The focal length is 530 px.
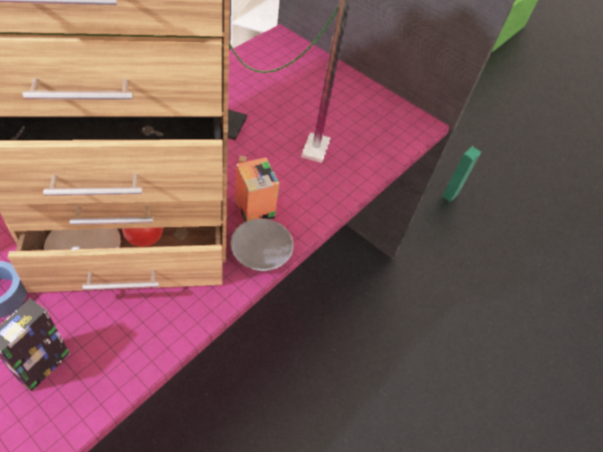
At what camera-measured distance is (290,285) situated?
1.868m

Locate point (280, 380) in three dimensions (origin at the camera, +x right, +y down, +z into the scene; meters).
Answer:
(-0.067, 0.482, 1.658)

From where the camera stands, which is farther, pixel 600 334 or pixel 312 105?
pixel 600 334

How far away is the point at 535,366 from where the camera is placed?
180.0 cm

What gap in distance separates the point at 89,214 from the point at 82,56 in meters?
0.337

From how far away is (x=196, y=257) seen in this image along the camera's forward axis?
3.237ft

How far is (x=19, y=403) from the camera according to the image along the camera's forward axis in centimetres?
89.7

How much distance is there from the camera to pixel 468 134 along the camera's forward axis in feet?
8.109

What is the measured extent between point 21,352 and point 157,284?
9.89 inches

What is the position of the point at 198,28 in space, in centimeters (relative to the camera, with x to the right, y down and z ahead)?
(-13.1, -25.1, 65.9)

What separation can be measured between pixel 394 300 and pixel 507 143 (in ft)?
3.516

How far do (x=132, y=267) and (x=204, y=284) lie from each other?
0.497 ft

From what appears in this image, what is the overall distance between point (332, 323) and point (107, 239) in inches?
36.26

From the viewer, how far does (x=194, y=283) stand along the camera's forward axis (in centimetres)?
106.0

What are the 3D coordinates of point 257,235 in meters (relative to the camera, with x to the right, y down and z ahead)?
(-0.097, 0.021, 1.165)

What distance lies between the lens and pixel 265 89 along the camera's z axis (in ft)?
4.856

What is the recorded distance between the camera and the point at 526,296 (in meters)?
1.965

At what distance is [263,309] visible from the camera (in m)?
1.798

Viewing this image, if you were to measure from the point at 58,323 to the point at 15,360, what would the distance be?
17.3cm
